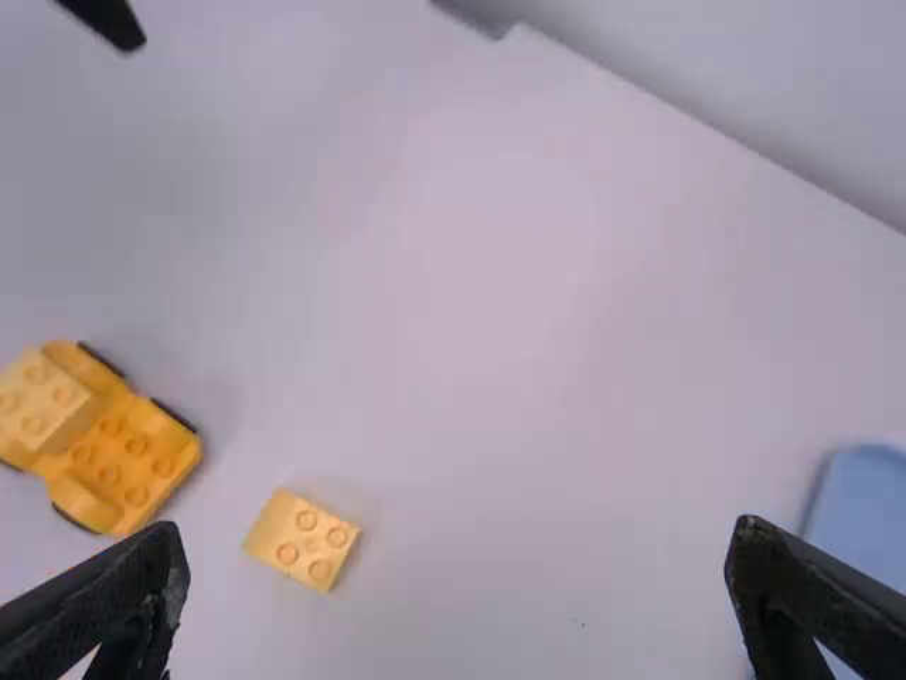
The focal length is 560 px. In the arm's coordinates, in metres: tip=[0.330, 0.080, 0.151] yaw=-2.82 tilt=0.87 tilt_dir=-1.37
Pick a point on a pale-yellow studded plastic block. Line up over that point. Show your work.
Pale-yellow studded plastic block: at (297, 537)
Spot straight below the gripper: (408, 573)
Offset right in the image ≈ -0.051 m
Offset up in the image ≈ 0.015 m
Image right, in the arm's axes = (cos(yaw), sin(yaw)) = (cos(-2.82), sin(-2.82)) = (-0.949, -0.316)
Image up, in the arm's axes = (-sin(yaw), cos(yaw)) = (0.316, -0.949)
Move = offset right × image right + offset up × image up = -0.051 × (-0.949, -0.316) + 0.015 × (0.316, -0.949) = (0.053, 0.002) m
Target = tip + move = (0.330, 0.080) + (0.053, 0.002) = (0.383, 0.082) m
Length of the move = √(0.053² + 0.002²) = 0.053 m
Lined up to begin with (within 0.02 m)? 0.053 ≥ 0.02, so no
